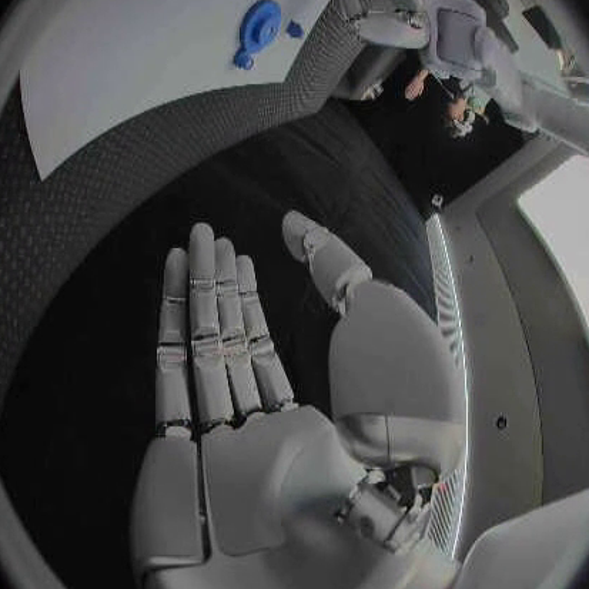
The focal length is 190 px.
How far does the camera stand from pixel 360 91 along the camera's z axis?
119.7 cm

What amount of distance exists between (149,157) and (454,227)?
3152 millimetres

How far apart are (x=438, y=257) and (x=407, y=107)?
171.8 cm

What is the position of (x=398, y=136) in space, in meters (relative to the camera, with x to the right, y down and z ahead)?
(1.461, -1.801, 2.135)

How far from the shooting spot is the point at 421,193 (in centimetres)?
240.1

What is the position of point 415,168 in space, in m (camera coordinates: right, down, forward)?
(1.774, -1.487, 2.269)

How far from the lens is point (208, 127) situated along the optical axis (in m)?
0.230

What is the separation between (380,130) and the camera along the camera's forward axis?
7.125 ft

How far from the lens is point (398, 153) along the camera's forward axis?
88.38 inches

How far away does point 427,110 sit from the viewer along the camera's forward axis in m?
1.801

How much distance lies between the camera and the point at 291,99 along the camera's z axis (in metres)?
0.386

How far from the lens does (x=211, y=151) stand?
285mm

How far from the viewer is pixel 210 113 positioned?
21.0cm

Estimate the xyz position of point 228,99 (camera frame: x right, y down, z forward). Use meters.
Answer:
(-0.098, -0.231, 0.219)
